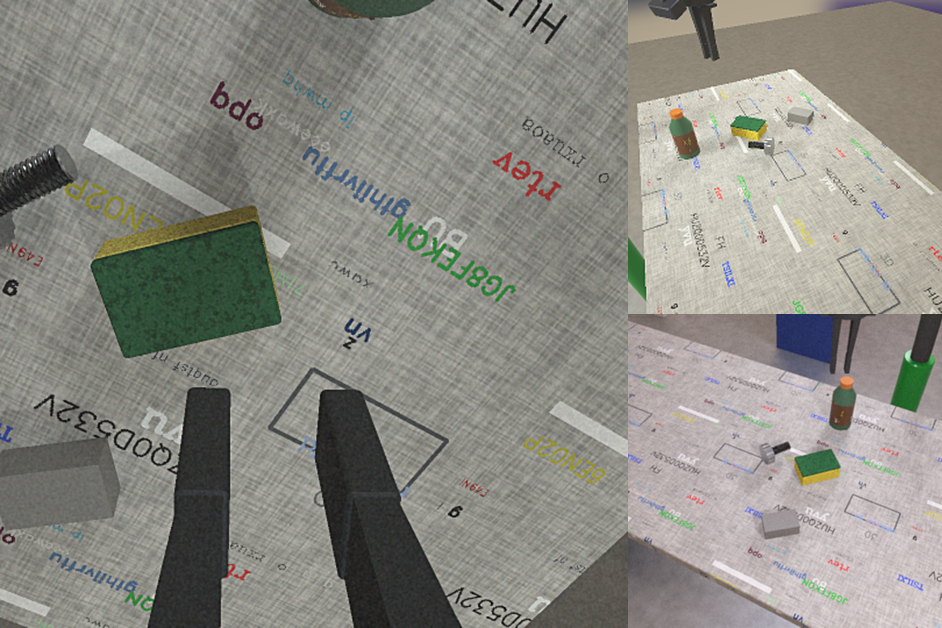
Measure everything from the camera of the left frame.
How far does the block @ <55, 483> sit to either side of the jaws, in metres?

left by 0.118 metres

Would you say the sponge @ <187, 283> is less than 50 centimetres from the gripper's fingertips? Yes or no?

yes

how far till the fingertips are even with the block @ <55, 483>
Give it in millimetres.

211 millimetres

